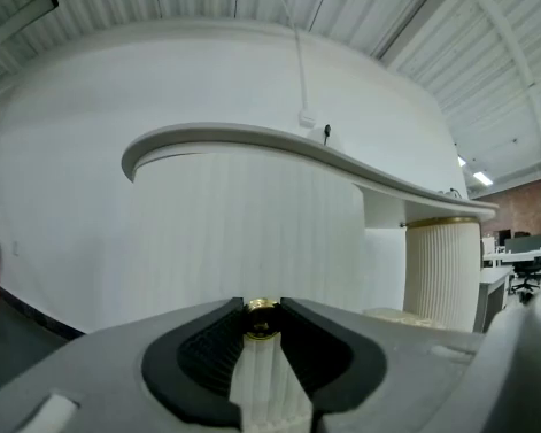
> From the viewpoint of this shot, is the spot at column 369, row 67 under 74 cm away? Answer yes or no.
no
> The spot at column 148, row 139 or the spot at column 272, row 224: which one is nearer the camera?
the spot at column 272, row 224
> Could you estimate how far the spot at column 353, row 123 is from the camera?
roughly 101.1 cm
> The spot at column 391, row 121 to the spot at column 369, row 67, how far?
roughly 71.4 cm
